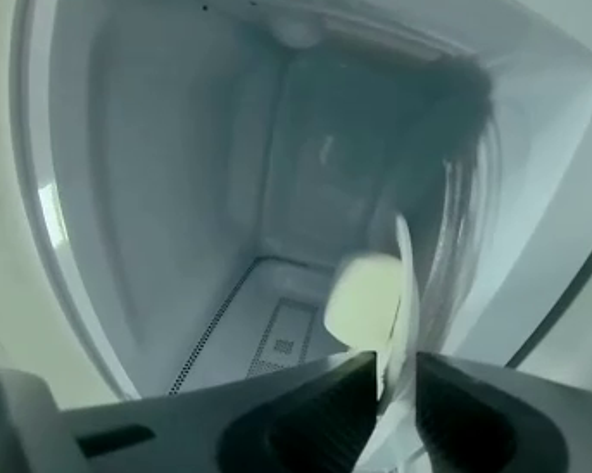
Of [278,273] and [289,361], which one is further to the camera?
[278,273]

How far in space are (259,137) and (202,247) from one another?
0.445 feet

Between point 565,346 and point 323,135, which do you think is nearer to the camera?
point 565,346

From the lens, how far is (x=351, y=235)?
36.1 centimetres

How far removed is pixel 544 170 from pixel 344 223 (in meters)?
0.302

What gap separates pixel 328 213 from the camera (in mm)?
355

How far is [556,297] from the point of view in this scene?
6.0 centimetres

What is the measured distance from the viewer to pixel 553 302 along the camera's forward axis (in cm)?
6.2

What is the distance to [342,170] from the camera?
1.055ft

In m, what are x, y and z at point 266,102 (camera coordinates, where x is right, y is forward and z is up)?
(-0.039, 0.281, 0.145)

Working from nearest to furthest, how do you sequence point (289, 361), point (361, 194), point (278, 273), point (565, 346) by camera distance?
point (565, 346), point (289, 361), point (361, 194), point (278, 273)

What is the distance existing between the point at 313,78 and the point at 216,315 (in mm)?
279

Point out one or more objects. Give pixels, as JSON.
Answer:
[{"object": "white plate", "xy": [406, 266]}]

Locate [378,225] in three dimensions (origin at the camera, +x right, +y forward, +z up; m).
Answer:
(0.106, 0.329, 0.015)

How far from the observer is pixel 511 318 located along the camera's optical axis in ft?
0.232

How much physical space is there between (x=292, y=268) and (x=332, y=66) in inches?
10.43

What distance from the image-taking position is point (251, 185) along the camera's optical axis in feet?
1.083

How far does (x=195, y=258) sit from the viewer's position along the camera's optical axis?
262mm
